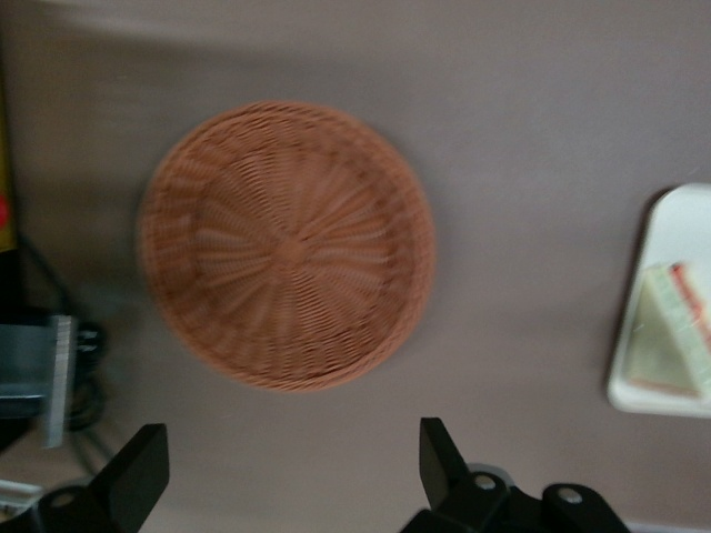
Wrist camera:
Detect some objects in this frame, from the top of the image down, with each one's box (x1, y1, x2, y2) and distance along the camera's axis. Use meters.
- brown wicker basket: [139, 101, 434, 391], 0.469 m
- white plastic tray: [608, 183, 711, 418], 0.456 m

